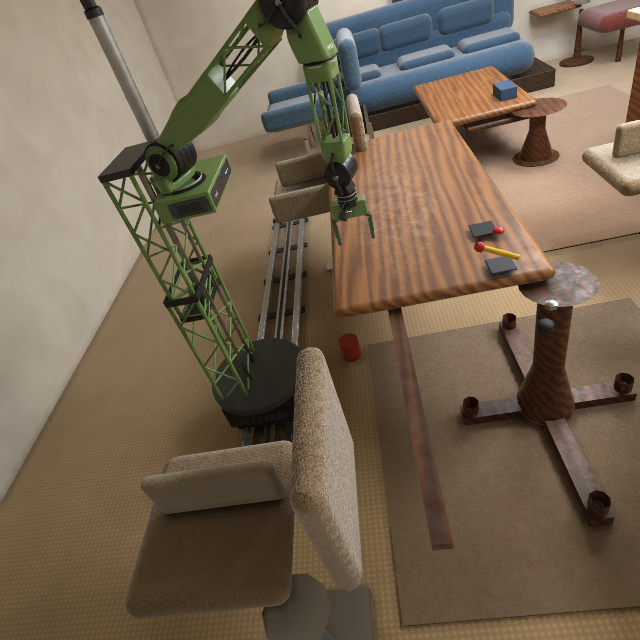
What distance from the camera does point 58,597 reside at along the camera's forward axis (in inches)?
76.87

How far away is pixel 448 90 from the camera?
13.807 ft

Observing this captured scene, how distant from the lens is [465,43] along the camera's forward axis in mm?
4950

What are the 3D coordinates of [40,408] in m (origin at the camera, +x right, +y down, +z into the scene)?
(-1.710, 0.541, 2.809)

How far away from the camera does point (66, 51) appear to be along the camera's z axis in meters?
3.771

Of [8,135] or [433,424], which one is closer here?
[433,424]

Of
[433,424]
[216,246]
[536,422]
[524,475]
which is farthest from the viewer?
[216,246]

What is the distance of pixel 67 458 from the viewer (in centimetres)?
255.2

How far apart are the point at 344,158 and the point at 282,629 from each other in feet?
4.363

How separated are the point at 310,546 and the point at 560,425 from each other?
1.149 m

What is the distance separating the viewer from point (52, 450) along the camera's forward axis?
2.628 metres

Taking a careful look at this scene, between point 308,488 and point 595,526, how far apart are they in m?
1.302

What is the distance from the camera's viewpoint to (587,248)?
282.0 cm

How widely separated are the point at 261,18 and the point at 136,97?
72.2 centimetres

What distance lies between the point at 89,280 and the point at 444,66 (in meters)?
4.131

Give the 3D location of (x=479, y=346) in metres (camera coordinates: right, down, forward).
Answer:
(0.841, 0.140, 2.420)

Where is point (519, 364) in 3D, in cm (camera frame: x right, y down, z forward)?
(96.0, 21.4, 220.9)

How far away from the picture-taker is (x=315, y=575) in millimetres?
1767

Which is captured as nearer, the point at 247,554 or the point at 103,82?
the point at 247,554

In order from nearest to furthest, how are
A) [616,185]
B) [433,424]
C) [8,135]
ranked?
[433,424]
[616,185]
[8,135]

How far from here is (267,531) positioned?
136.2 centimetres

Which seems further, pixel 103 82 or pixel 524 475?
pixel 103 82

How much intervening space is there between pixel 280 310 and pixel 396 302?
1.479 m
